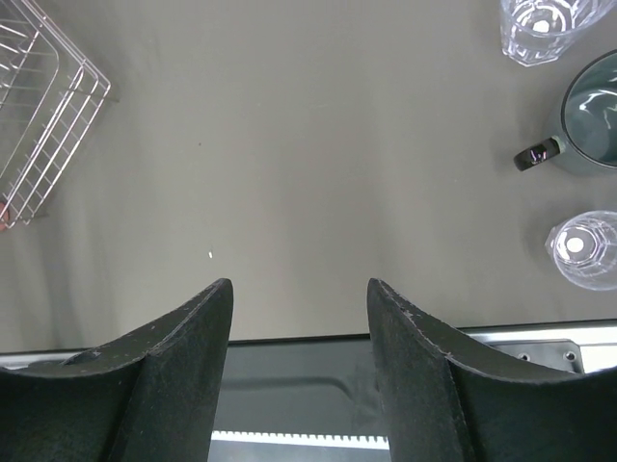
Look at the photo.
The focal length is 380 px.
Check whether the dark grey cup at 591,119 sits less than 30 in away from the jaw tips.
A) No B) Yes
B
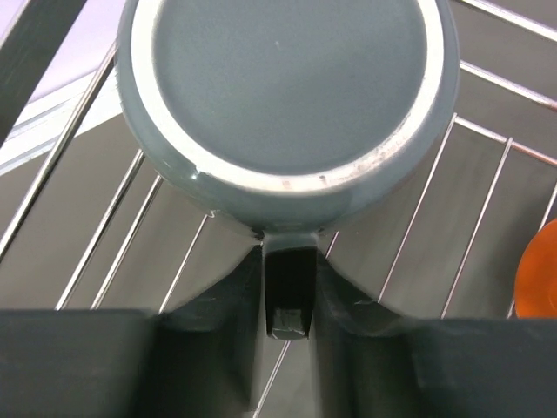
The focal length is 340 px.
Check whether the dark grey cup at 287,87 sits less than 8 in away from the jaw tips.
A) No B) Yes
B
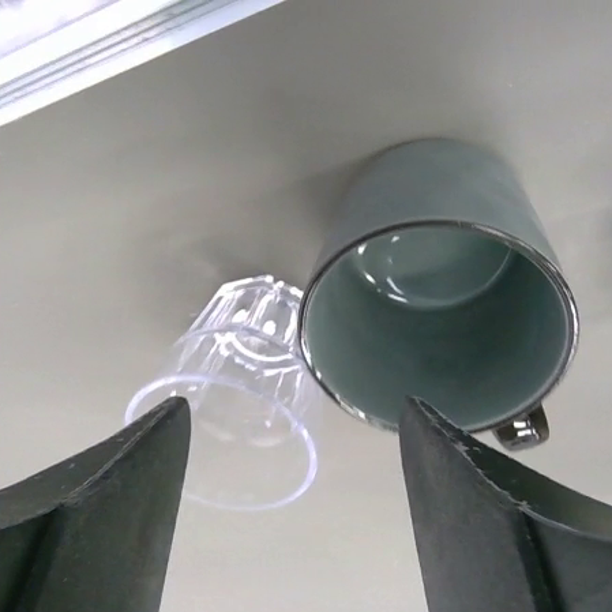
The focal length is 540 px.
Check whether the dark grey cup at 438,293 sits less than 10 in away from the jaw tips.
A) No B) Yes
B
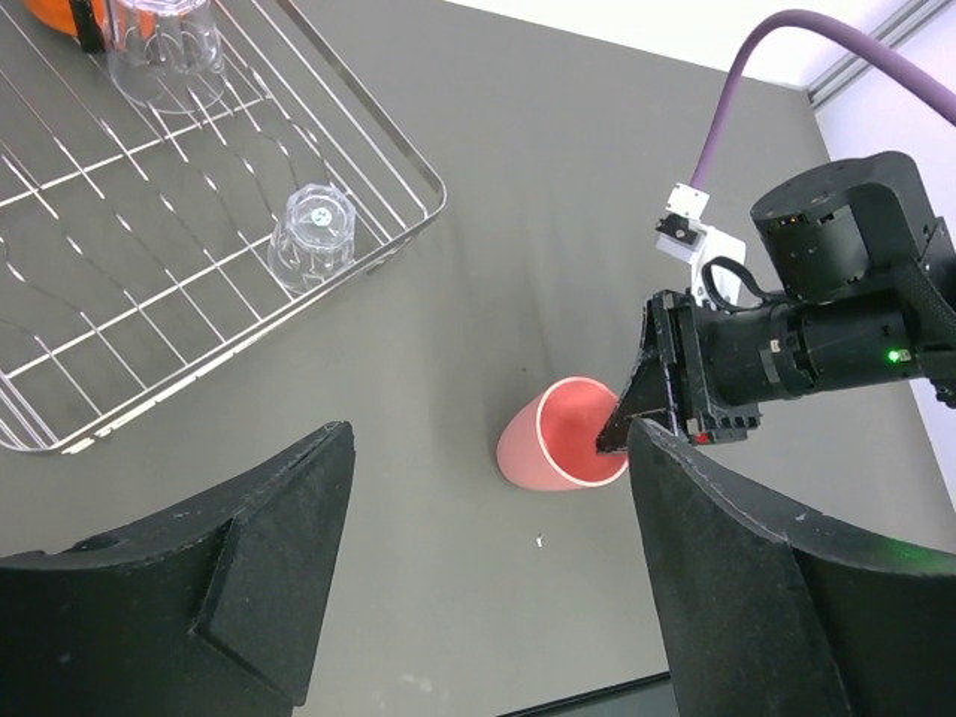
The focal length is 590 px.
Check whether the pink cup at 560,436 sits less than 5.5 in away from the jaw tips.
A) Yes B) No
B
